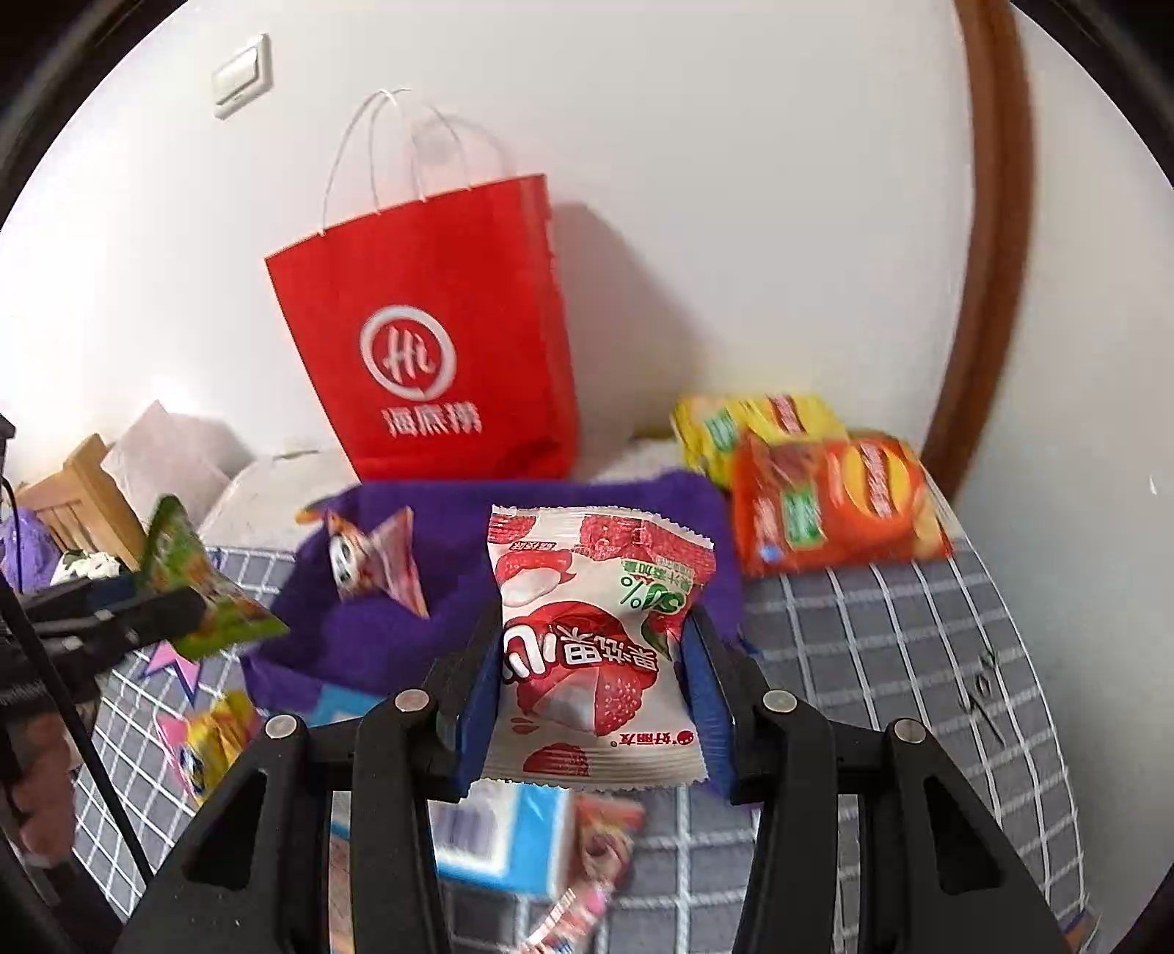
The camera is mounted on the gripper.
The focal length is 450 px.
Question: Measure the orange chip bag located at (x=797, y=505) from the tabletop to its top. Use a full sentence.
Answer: The orange chip bag located at (x=797, y=505) stands 70 mm high.

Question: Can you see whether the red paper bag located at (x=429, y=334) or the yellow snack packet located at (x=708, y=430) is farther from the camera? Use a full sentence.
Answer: Comparing the yellow snack packet located at (x=708, y=430) and the red paper bag located at (x=429, y=334), the more distant object is the yellow snack packet.

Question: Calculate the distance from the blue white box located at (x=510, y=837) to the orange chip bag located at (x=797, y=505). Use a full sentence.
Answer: The direct distance between the blue white box located at (x=510, y=837) and the orange chip bag located at (x=797, y=505) works out to 283 mm.

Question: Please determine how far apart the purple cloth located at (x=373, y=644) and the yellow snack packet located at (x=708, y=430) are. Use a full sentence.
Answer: The actual distance between the purple cloth located at (x=373, y=644) and the yellow snack packet located at (x=708, y=430) is close to 327 mm.

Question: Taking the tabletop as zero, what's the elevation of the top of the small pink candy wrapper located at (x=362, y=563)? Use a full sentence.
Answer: The top of the small pink candy wrapper located at (x=362, y=563) is 64 mm above the tabletop.

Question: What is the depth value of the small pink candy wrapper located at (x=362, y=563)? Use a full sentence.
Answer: Relative to the camera, the small pink candy wrapper located at (x=362, y=563) sits at a depth of 298 mm.

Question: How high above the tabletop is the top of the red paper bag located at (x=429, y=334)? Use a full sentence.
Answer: Measured up from the tabletop, the highest point of the red paper bag located at (x=429, y=334) is at 260 mm.

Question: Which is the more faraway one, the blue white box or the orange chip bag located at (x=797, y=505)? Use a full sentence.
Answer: From the camera's viewpoint, the farther of the blue white box and the orange chip bag located at (x=797, y=505) is the orange chip bag.

